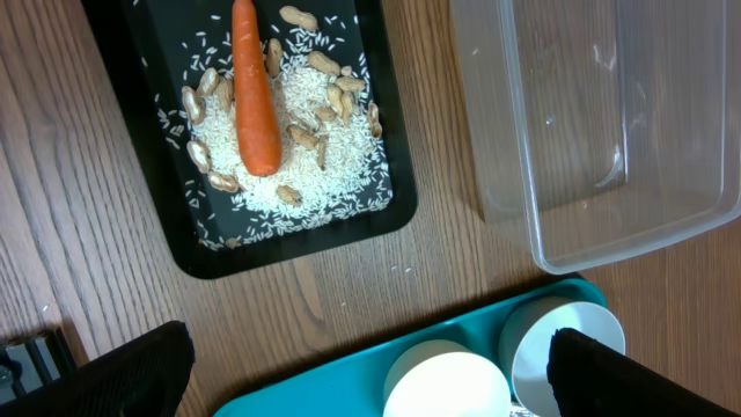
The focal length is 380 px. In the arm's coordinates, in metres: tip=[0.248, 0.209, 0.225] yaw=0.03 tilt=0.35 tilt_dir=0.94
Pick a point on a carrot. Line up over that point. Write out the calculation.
Carrot: pixel (258, 131)
Where the gripper would land: (310, 201)
Error right in the picture ≈ -0.037 m
Error up in the picture ≈ 0.055 m
Picture right, in the arm's axes = (cos(yaw), sin(yaw)) = (cos(0.03), sin(0.03)) = (1.000, 0.030)
Picture up, in the arm's axes = (-sin(yaw), cos(yaw)) = (-0.030, 1.000)
Move = error right × picture right + error up × picture up = -0.037 × (1.000, 0.030) + 0.055 × (-0.030, 1.000) = (-0.039, 0.054) m
New position = tip + move = (0.248, 0.209) + (-0.039, 0.054) = (0.209, 0.263) m
Length of the move = √((-0.039)² + 0.054²) = 0.067 m
Lined up before moving (within 0.02 m)? 0.067 ≥ 0.02, so no
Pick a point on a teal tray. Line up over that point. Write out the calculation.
Teal tray: pixel (338, 389)
Where the gripper would land: (310, 201)
Error right in the picture ≈ 0.022 m
Error up in the picture ≈ -0.182 m
Picture right, in the arm's axes = (cos(yaw), sin(yaw)) = (cos(0.03), sin(0.03)) = (1.000, 0.030)
Picture up, in the arm's axes = (-sin(yaw), cos(yaw)) = (-0.030, 1.000)
Move = error right × picture right + error up × picture up = 0.022 × (1.000, 0.030) + (-0.182) × (-0.030, 1.000) = (0.027, -0.181) m
New position = tip + move = (0.248, 0.209) + (0.027, -0.181) = (0.275, 0.028) m
Length of the move = √(0.027² + (-0.181)²) = 0.183 m
Lined up before moving (within 0.02 m)? 0.183 ≥ 0.02, so no
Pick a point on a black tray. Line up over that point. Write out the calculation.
Black tray: pixel (130, 34)
Where the gripper would land: (310, 201)
Error right in the picture ≈ -0.126 m
Error up in the picture ≈ 0.124 m
Picture right, in the arm's axes = (cos(yaw), sin(yaw)) = (cos(0.03), sin(0.03)) = (1.000, 0.030)
Picture up, in the arm's axes = (-sin(yaw), cos(yaw)) = (-0.030, 1.000)
Move = error right × picture right + error up × picture up = -0.126 × (1.000, 0.030) + 0.124 × (-0.030, 1.000) = (-0.130, 0.120) m
New position = tip + move = (0.248, 0.209) + (-0.130, 0.120) = (0.118, 0.329) m
Length of the move = √((-0.130)² + 0.120²) = 0.177 m
Lined up before moving (within 0.02 m)? 0.177 ≥ 0.02, so no
